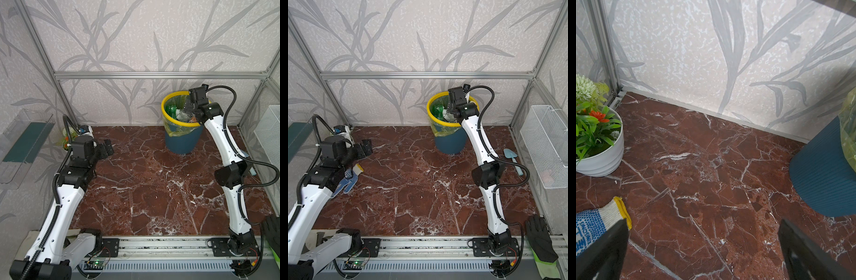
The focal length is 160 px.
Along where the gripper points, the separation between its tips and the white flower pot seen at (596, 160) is 0.184 m.
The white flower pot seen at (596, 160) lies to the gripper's left.
